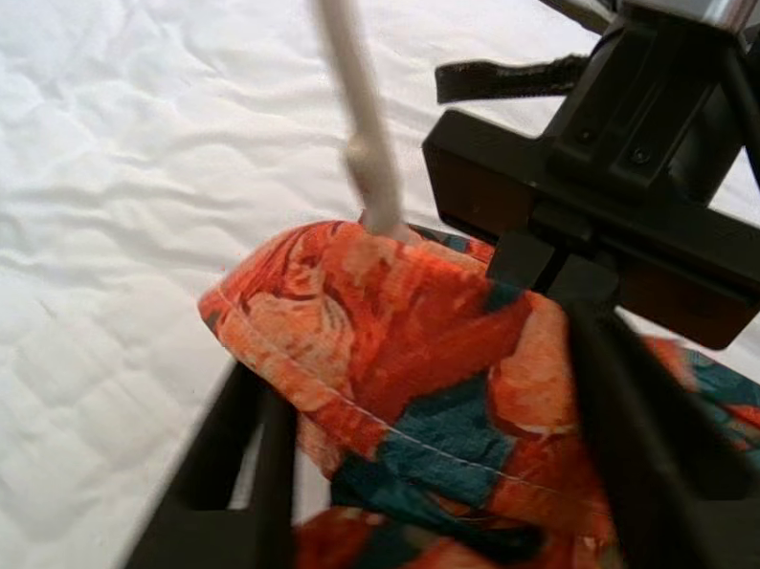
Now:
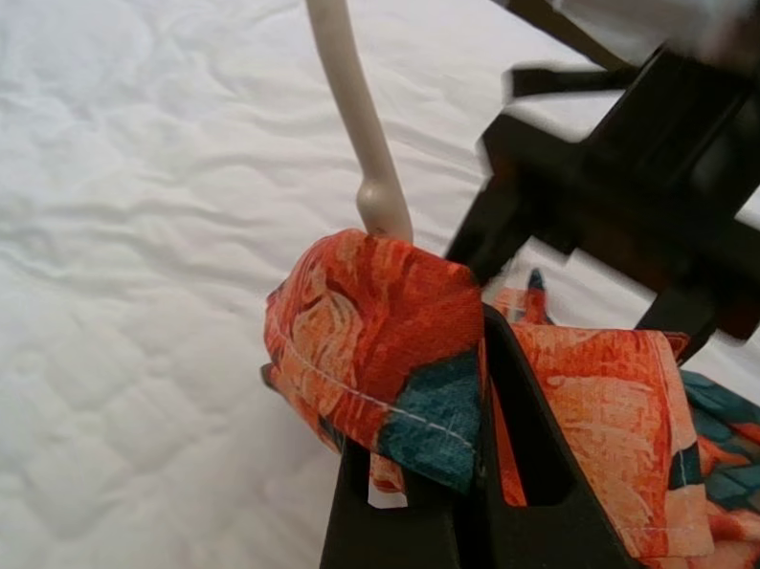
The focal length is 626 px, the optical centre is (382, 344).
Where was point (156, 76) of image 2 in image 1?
[128, 50]
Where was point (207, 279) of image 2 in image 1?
[184, 265]
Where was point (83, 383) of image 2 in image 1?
[56, 377]
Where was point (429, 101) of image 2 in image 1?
[415, 73]
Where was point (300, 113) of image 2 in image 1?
[280, 87]
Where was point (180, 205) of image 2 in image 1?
[155, 187]
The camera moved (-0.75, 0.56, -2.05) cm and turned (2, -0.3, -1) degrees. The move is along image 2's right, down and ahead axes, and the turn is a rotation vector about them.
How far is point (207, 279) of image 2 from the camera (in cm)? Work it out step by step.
In image 1: (184, 265)
Lens distortion: small
Corrected for the turn = (184, 265) rotated by (-2, 0.3, 1) degrees = (190, 284)
Disparity in x = 190 - 207 = -17 px
Pixels from centre = 190 - 382 = -192 px
Depth = (focal length · move right - pixels from centre · move ahead) / disparity = (626 · (-0.75) - (-192) · (-2.05)) / (-17) = (-469.5 - 393.6) / (-17) = -863.1 / (-17) = 50.8 cm
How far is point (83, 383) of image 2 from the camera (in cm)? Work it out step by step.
In image 1: (56, 377)
Lens distortion: small
Corrected for the turn = (56, 377) rotated by (-2, 0.3, 1) degrees = (59, 393)
Disparity in x = 59 - 83 = -24 px
Pixels from centre = 59 - 382 = -323 px
Depth = (focal length · move right - pixels from centre · move ahead) / disparity = (626 · (-0.75) - (-323) · (-2.05)) / (-24) = (-469.5 - 662.15) / (-24) = -1131.65 / (-24) = 47.2 cm
